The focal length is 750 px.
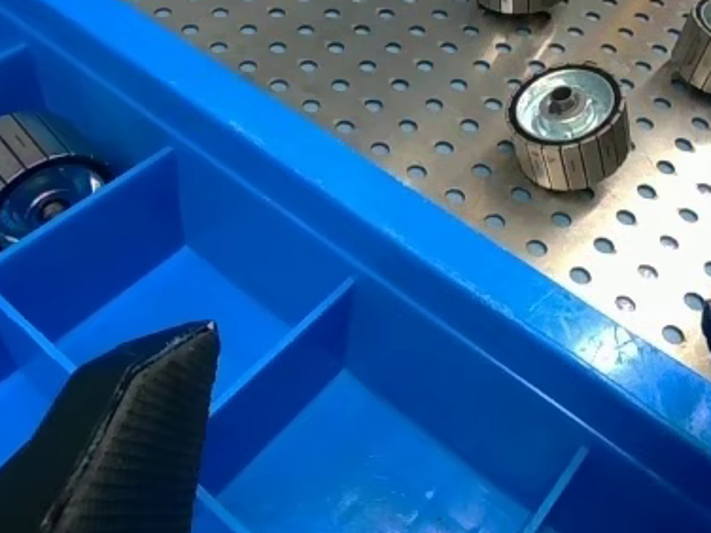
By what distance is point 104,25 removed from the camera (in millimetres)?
175

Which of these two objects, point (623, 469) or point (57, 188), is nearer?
point (623, 469)

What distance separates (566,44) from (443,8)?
51 mm

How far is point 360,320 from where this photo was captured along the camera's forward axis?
0.16 meters

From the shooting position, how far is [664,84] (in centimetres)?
27.2

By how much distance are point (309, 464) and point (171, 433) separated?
0.09m

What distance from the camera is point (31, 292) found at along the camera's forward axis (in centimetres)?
17.0

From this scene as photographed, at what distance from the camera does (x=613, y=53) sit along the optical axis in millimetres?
283

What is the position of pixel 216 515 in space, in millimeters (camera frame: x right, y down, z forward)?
(-23, 42, 129)

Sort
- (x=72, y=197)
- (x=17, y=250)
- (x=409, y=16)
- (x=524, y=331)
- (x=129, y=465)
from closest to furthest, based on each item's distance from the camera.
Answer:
(x=129, y=465) < (x=524, y=331) < (x=17, y=250) < (x=72, y=197) < (x=409, y=16)

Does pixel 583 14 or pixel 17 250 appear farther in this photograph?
pixel 583 14

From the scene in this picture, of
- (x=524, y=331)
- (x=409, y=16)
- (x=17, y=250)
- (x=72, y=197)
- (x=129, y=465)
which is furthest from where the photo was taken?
(x=409, y=16)

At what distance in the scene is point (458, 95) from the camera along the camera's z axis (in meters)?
0.26

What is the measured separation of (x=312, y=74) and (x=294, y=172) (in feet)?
0.41

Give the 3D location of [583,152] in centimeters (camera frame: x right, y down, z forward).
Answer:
(6.8, -3.4, 21.8)

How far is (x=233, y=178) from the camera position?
166 millimetres

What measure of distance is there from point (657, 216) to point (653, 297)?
0.03 m

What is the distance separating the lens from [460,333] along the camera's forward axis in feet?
0.47

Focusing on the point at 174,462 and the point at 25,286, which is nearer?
the point at 174,462

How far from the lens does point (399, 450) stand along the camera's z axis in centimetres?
17.1

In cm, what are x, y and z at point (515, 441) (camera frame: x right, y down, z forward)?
(3.2, 3.5, 15.0)

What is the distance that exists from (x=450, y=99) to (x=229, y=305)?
11.7 centimetres

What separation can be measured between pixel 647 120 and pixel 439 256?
160 mm
